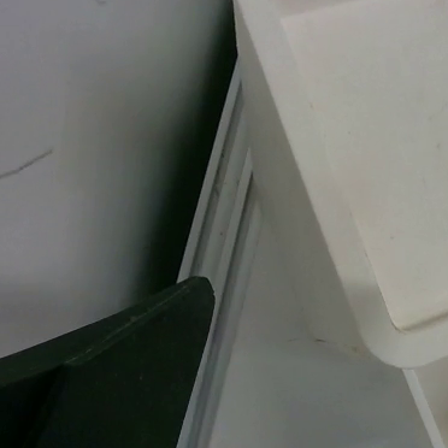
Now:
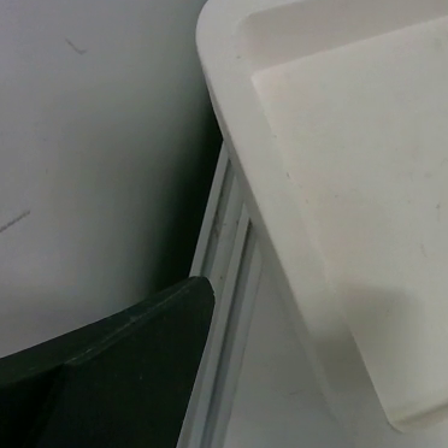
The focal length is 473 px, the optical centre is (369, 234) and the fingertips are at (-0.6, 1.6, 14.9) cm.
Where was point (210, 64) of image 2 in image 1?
[244, 4]
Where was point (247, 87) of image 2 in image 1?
[278, 29]
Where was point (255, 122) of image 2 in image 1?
[283, 58]
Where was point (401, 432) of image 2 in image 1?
[404, 333]
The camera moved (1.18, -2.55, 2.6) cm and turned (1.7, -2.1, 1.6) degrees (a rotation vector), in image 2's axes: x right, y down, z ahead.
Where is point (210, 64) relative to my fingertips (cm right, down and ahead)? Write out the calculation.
In image 1: (244, 4)
Lens distortion: small
With the camera's turn undone = (244, 4) rotated by (-1.7, 2.1, -1.6) degrees = (258, 26)
Parallax in x = 258 − 210 = 48 px
Pixels from centre = 258 − 369 = -111 px
Depth = (focal length × move right − pixels from centre × move ahead) ÷ parallax = (473 × 1.18 − (-111) × 2.6) ÷ 48 = (558.14 − (-288.6)) ÷ 48 = 846.74 ÷ 48 = 17.6 cm
Right of the camera = (x − centre x) × depth ÷ focal length = (210 − 369) × 17.6 ÷ 473 = -5.9 cm
Down from the camera = (y − centre y) × depth ÷ focal length = (64 − 234) × 17.6 ÷ 473 = -6.3 cm
Offset = (right, down, depth) − fingertips = (-5.9, -6.3, 17.6) − (-0.6, 1.6, 14.9) = (-5.3, -7.9, 2.7) cm
Between the fingers? no
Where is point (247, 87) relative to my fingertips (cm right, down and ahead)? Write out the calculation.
In image 1: (278, 29)
Lens distortion: small
With the camera's turn undone = (278, 29) rotated by (-1.7, 2.1, -1.6) degrees = (291, 49)
Parallax in x = 291 − 247 = 44 px
Pixels from centre = 291 − 369 = -78 px
Depth = (focal length × move right − pixels from centre × move ahead) ÷ parallax = (473 × 1.18 − (-78) × 2.6) ÷ 44 = (558.14 − (-202.8)) ÷ 44 = 760.94 ÷ 44 = 17.3 cm
Right of the camera = (x − centre x) × depth ÷ focal length = (247 − 369) × 17.3 ÷ 473 = -4.5 cm
Down from the camera = (y − centre y) × depth ÷ focal length = (87 − 234) × 17.3 ÷ 473 = -5.4 cm
Offset = (right, down, depth) − fingertips = (-4.5, -5.4, 17.3) − (-0.6, 1.6, 14.9) = (-3.9, -7.0, 2.4) cm
Between the fingers? no
